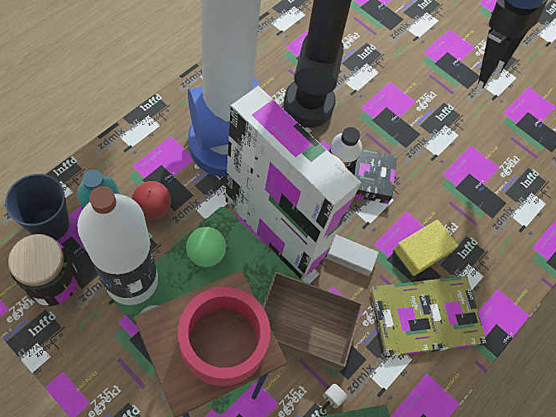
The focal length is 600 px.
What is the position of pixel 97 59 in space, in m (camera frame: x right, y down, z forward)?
(-0.610, -0.501, 2.018)

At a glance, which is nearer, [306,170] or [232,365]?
[232,365]

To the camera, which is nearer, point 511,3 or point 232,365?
point 232,365

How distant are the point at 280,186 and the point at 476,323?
0.427m

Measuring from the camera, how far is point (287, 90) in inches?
45.68

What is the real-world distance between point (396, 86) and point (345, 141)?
27.5 cm

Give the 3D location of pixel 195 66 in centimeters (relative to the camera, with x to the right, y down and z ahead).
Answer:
(-16.5, -28.4, 120.4)

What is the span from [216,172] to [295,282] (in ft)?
0.831

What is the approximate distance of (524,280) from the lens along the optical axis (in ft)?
3.539

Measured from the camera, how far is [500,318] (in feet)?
3.426

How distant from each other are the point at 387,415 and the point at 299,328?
19.0cm

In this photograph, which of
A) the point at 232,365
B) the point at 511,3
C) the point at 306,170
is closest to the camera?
the point at 232,365

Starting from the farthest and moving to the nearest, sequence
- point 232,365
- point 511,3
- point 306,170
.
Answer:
point 511,3 > point 306,170 > point 232,365

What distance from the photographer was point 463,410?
5.416ft

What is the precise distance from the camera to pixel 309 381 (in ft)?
3.166

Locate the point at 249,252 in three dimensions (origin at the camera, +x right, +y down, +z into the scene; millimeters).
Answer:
(-50, 77, 1045)

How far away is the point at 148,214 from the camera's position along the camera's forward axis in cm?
101.5

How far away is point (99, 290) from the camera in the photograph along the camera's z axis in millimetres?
991

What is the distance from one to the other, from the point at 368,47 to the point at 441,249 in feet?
1.549

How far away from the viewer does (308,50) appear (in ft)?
3.343

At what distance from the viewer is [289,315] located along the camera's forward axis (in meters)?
1.002

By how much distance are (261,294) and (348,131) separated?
313 mm
